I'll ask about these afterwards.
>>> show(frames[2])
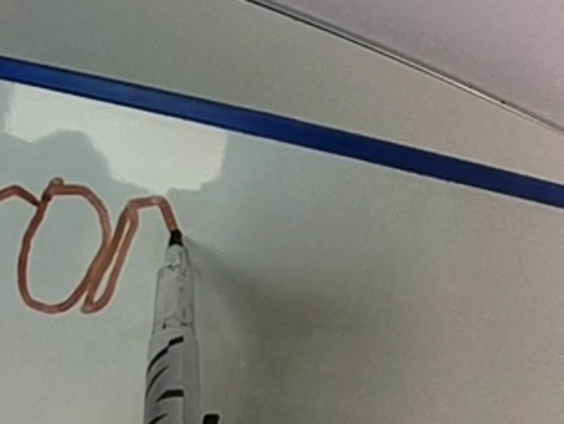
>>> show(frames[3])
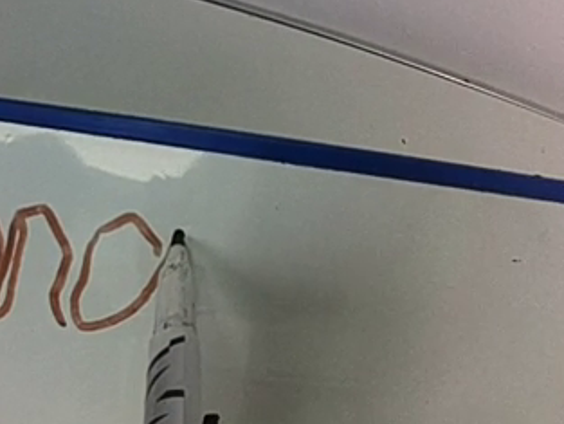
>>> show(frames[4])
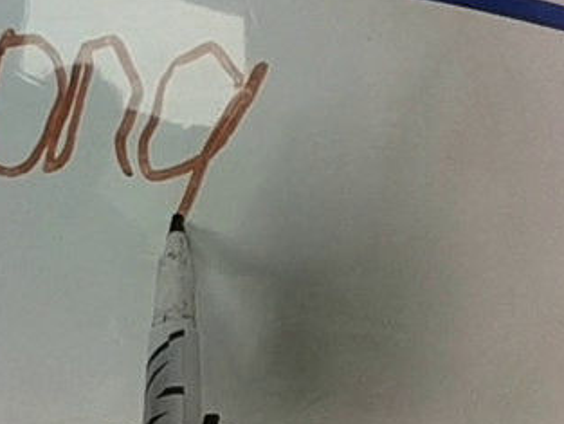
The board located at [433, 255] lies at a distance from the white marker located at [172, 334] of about 6.6 centimeters.
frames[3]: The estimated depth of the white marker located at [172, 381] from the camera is 10.2 centimeters.
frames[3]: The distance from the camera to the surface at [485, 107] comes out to 50.6 centimeters.
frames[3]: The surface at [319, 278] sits 15.0 centimeters from the camera.
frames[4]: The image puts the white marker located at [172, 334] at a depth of 11.5 centimeters.
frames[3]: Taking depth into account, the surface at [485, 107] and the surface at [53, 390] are 44.2 centimeters apart.
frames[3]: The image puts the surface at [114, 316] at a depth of 15.0 centimeters.
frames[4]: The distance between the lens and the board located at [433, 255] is 14.7 centimeters.
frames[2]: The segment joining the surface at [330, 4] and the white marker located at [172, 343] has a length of 52.4 centimeters.
